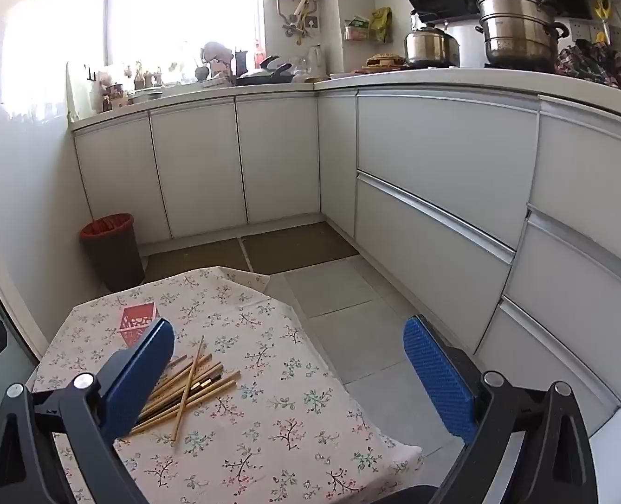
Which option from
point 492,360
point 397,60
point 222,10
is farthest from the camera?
point 222,10

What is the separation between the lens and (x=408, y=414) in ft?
2.067

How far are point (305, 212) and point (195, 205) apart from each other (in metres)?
0.589

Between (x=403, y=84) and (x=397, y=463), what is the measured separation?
0.893 meters

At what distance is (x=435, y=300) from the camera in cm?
81.8

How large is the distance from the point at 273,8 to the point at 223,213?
4.665 feet

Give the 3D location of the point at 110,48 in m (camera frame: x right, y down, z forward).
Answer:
(-1.301, -1.353, 1.175)

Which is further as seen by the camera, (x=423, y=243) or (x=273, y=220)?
(x=273, y=220)

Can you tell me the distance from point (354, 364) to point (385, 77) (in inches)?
34.27

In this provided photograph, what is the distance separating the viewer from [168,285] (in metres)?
0.679

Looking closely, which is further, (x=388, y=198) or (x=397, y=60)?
(x=397, y=60)

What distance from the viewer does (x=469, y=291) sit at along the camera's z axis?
669mm

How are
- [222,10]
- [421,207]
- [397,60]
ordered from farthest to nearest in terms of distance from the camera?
[222,10]
[397,60]
[421,207]

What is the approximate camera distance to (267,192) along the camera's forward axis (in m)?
1.421

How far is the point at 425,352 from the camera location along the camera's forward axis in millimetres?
98

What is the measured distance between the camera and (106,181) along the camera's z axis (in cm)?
107.4

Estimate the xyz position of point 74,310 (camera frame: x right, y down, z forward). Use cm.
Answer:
(-63.2, 16.9, 56.8)

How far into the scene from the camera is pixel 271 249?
4.604 ft

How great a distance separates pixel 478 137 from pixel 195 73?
1.728m

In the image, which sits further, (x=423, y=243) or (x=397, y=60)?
(x=397, y=60)

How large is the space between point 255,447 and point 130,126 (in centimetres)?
130.4

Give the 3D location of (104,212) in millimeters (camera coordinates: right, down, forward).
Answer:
(-1010, -190, 1135)

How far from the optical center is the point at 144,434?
33.3cm
